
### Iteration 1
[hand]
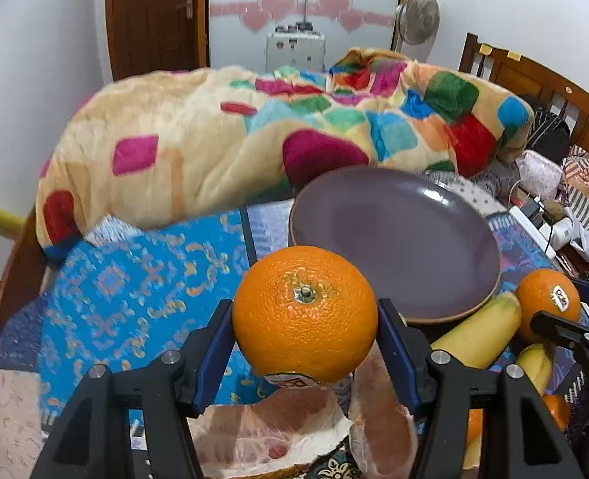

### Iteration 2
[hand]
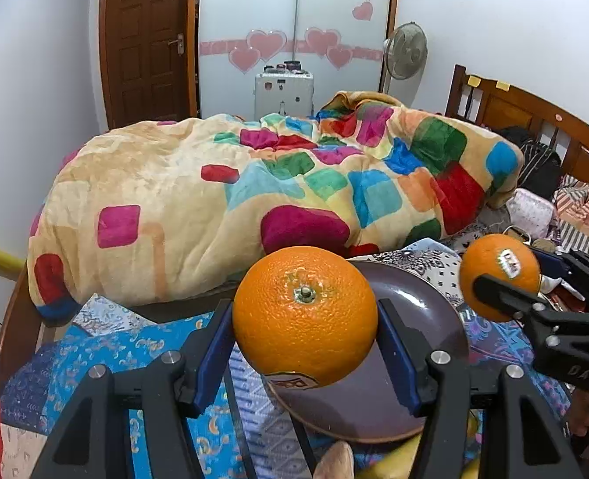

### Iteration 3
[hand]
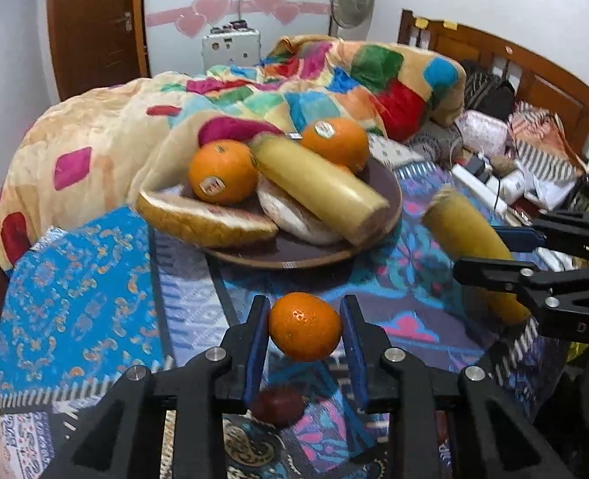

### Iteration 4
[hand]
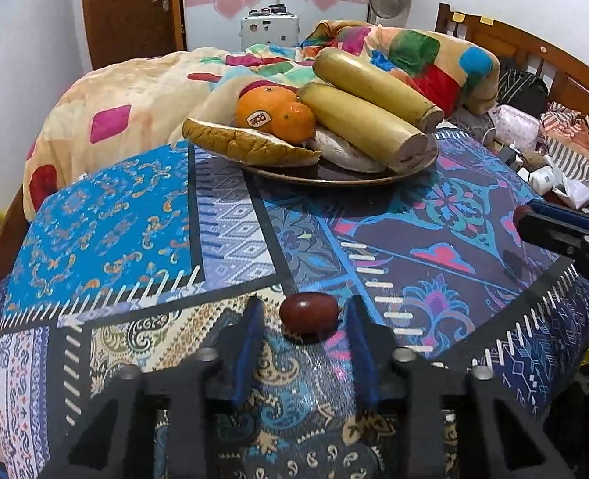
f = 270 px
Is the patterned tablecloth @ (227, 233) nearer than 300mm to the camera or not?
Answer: yes
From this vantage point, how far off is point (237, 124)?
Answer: around 220mm
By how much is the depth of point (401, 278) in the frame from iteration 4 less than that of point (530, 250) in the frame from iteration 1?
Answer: 81mm
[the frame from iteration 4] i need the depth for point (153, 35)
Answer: around 1599mm
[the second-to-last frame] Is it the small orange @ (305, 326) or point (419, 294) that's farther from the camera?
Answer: point (419, 294)
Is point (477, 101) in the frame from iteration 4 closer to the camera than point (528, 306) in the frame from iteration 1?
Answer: no
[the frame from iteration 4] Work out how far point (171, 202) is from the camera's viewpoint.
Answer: around 189mm
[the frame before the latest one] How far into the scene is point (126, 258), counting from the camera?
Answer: around 193mm
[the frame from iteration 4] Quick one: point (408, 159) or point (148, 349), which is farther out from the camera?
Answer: point (408, 159)
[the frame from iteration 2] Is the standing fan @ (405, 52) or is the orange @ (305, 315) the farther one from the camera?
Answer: the standing fan
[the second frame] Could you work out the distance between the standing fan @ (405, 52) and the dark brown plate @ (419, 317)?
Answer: around 1696mm
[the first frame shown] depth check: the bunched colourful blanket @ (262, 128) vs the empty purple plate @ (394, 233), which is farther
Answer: the bunched colourful blanket
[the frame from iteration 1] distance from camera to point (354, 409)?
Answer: around 121mm
